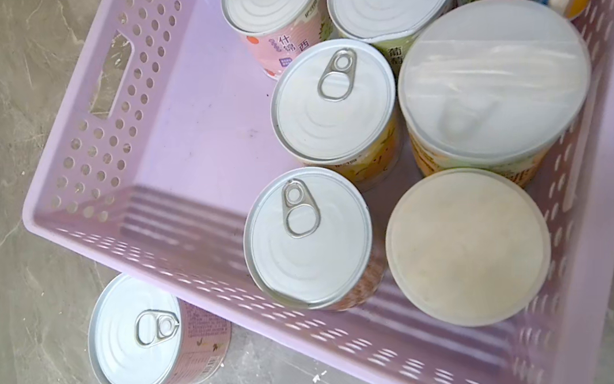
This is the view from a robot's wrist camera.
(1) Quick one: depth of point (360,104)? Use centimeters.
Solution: The camera is 23.3 centimetres from point (360,104).
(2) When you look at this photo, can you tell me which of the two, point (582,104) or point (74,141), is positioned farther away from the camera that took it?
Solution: Point (74,141) is further away.
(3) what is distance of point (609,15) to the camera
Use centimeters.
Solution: About 20.2 centimetres.
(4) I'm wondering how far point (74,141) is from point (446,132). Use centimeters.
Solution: About 26.9 centimetres, straight-line.
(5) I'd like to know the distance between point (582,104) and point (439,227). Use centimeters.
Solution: The distance is about 7.2 centimetres.
